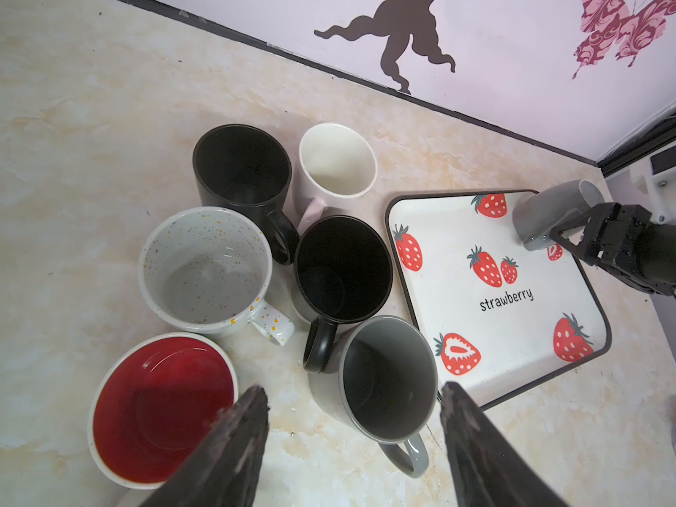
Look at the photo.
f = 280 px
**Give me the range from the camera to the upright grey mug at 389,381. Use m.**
Approximately 0.281 m

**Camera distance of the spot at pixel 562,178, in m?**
Approximately 0.561 m

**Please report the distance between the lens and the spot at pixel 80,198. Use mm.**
Approximately 291 mm

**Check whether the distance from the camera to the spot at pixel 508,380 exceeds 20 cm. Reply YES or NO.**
YES

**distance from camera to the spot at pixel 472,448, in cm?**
Approximately 7.5 cm

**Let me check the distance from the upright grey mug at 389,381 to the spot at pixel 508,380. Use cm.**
Approximately 19.7 cm

